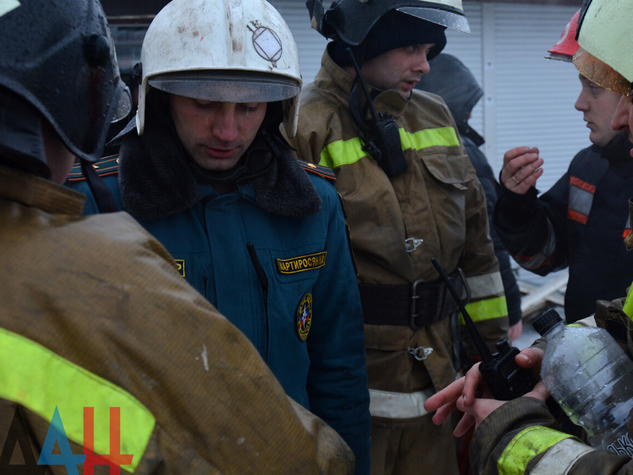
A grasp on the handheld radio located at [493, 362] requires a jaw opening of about 5.6 cm.
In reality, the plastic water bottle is 10.4 cm wide.
